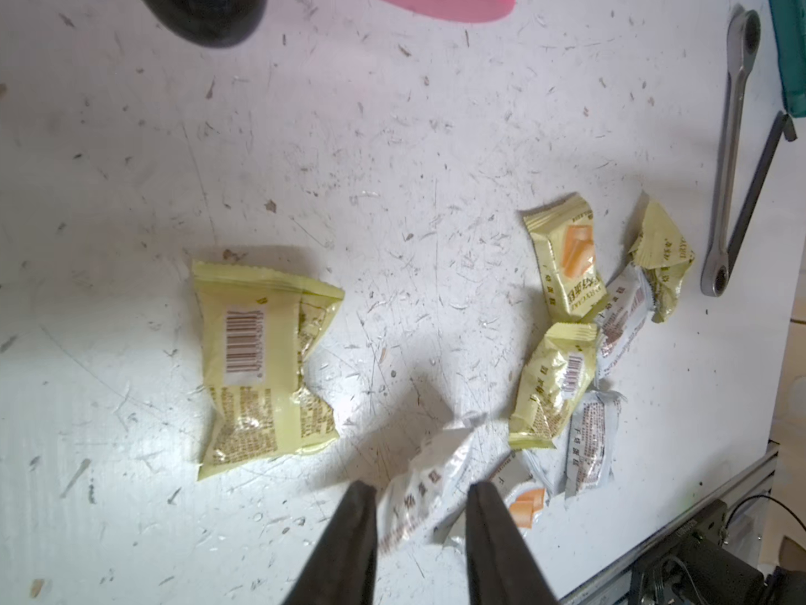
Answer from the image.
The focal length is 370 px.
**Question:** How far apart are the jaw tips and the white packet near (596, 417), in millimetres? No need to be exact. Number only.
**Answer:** 216

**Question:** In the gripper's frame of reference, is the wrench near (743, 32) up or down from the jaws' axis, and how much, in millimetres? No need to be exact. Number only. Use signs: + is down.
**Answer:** -129

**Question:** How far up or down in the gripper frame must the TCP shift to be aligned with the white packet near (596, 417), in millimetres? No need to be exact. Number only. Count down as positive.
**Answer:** 109

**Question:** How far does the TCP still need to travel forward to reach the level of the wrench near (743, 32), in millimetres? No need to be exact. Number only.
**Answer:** 306

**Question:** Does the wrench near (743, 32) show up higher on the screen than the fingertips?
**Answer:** yes

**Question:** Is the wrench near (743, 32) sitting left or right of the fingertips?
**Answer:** right

